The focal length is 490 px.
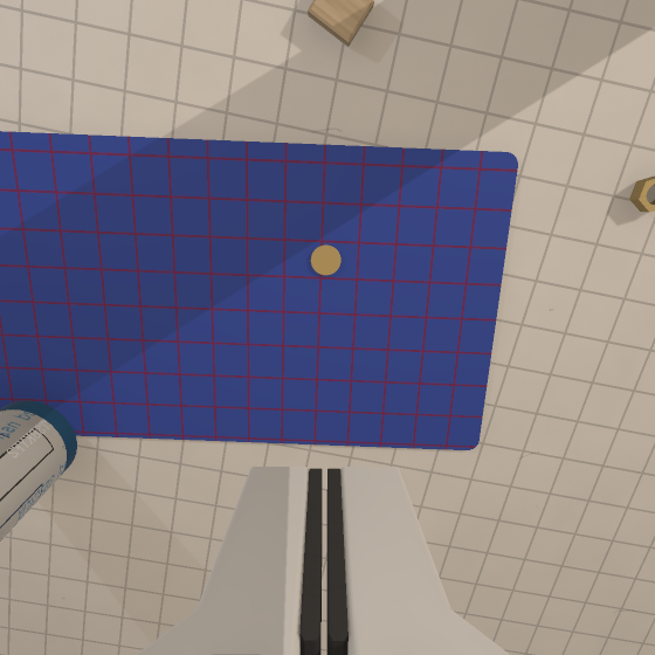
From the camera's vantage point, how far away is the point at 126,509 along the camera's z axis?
0.378 meters

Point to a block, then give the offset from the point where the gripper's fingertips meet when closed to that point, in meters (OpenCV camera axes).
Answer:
(340, 16), offset (0.008, -0.203, 0.190)

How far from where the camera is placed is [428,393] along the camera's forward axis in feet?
1.136

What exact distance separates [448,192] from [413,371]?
0.121m

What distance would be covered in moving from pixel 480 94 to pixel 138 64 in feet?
0.669

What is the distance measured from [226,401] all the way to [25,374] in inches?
5.58

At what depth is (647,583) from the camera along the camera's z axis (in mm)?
394

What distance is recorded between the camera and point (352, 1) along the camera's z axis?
0.269m

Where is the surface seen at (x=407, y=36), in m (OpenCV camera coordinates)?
(0.047, -0.169, 0.285)

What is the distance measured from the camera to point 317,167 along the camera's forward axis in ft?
0.996

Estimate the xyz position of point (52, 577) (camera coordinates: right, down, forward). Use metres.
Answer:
(-0.223, 0.202, 0.396)

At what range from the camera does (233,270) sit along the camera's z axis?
322mm

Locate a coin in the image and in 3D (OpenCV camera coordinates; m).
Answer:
(325, 260), at (-0.001, -0.044, 0.318)

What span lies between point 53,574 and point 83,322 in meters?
0.220

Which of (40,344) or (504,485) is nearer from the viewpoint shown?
(40,344)

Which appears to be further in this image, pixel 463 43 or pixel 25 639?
pixel 25 639

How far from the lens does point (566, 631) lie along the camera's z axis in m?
0.409

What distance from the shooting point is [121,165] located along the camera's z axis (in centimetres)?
30.4

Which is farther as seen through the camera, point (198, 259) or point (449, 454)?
point (449, 454)

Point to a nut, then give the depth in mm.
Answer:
(641,194), 299 mm
